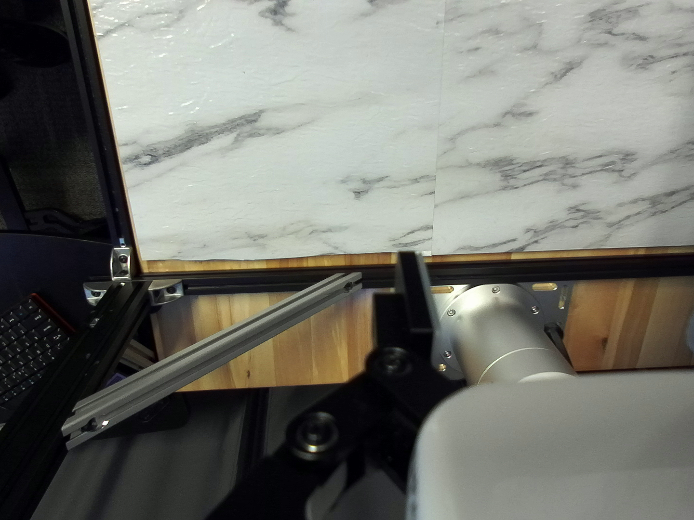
(1) Give me the range from the camera to the spot at pixel (x=278, y=483). Give it in cm.
Solution: 9 centimetres
(2) Measure the straight-line distance from the spot at pixel (x=426, y=210) to the spot at pixel (x=614, y=37). Give it in cm.
Solution: 23 centimetres
(3) Which one's further back, the spot at pixel (x=685, y=229) or the spot at pixel (x=614, y=37)?
Solution: the spot at pixel (x=685, y=229)
(4) What depth would a depth sensor at the camera report for the spot at pixel (x=426, y=210), in cm?
Solution: 53 centimetres
(5) Where along the depth axis is the spot at pixel (x=230, y=54), counting from the camera, in cm?
Solution: 46 centimetres
(6) Guess how far the spot at pixel (x=638, y=38) is from the lens. Give it in cm.
Solution: 47 centimetres
(7) What is the distance between the camera and the spot at pixel (x=170, y=105), in cm?
Solution: 47 centimetres
(8) how far away is the spot at pixel (x=638, y=38) from the spot at pixel (x=685, y=229)
Give it in cm.
Solution: 22 centimetres
